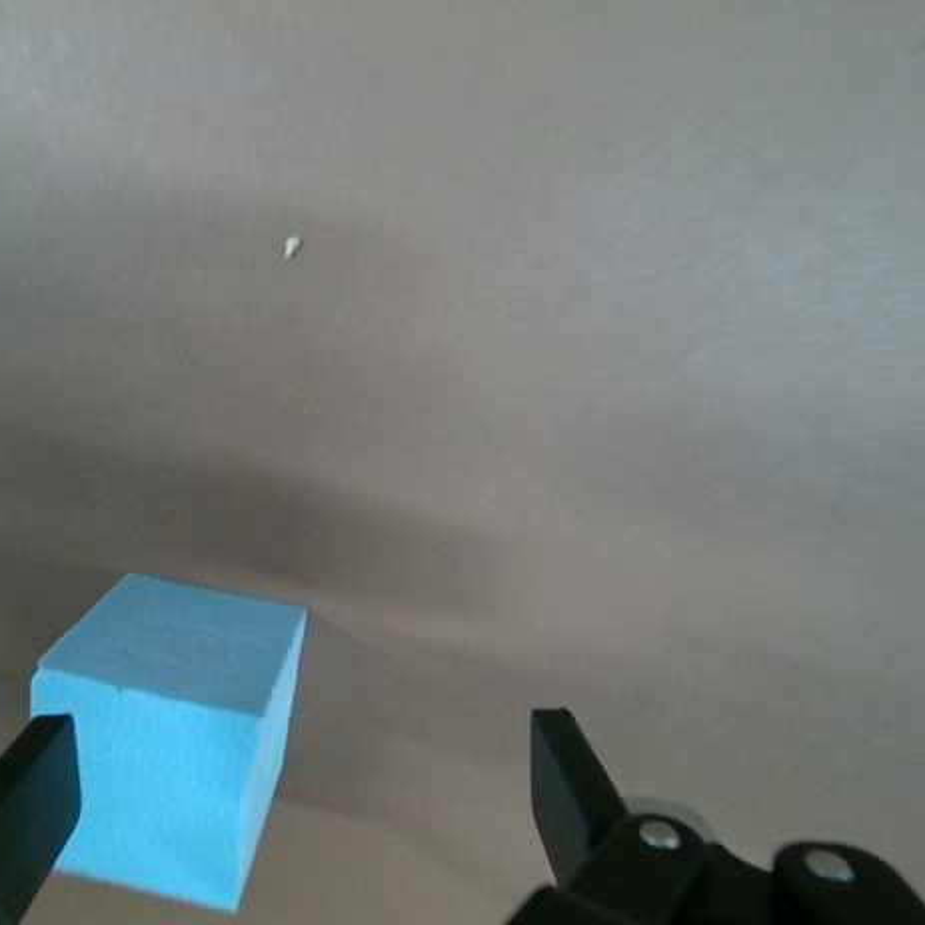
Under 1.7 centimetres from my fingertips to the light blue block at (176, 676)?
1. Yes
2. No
2
